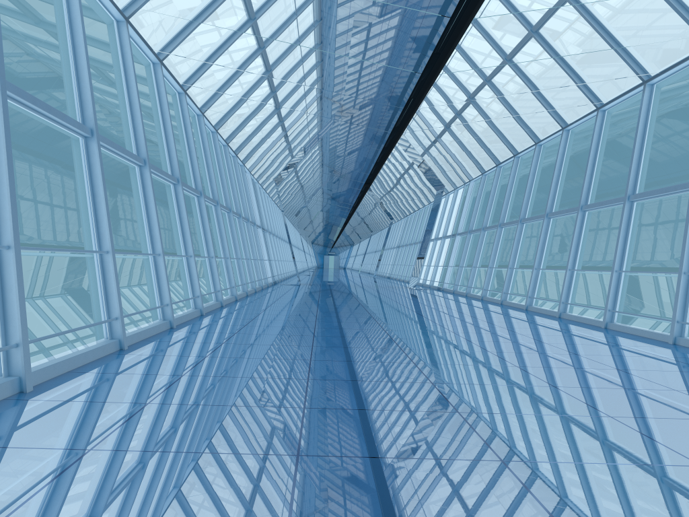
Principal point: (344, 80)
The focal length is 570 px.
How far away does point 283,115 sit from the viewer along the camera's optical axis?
12.8 m

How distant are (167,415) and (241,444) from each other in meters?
0.75

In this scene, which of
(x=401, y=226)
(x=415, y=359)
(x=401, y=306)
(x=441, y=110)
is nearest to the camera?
(x=415, y=359)

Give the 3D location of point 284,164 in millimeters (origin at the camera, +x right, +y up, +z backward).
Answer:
(-2069, -2906, -19790)

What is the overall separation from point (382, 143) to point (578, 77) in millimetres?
4813

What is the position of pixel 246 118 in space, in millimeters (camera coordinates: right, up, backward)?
(-2412, -934, -14037)

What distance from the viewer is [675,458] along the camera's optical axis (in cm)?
296

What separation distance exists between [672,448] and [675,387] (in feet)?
6.77

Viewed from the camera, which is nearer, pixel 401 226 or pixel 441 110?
pixel 441 110

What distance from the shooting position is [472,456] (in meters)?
2.87

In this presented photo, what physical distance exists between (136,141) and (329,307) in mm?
6004

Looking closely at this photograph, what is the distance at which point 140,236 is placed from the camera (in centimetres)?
2303

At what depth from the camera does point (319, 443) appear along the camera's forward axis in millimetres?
2996

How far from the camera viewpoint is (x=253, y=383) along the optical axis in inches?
173

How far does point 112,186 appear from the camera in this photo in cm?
2656

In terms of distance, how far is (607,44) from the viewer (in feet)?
26.8

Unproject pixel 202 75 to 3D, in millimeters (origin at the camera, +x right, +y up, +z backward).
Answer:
(-2777, 101, -11168)

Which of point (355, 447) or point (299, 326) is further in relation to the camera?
point (299, 326)

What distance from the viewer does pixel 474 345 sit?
6.98m

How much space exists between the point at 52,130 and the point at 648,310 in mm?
34787

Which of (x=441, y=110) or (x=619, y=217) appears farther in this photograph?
(x=619, y=217)

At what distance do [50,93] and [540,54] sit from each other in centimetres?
3379

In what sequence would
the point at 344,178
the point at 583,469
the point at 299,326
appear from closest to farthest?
the point at 583,469 → the point at 299,326 → the point at 344,178
